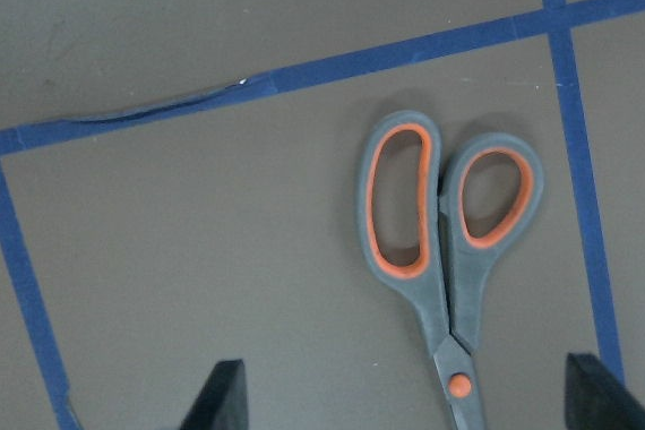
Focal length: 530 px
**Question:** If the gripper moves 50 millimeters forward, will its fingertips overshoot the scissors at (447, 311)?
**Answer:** no

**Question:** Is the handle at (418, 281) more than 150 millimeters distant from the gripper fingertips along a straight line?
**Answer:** no

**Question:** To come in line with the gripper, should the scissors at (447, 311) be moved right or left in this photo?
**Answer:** left

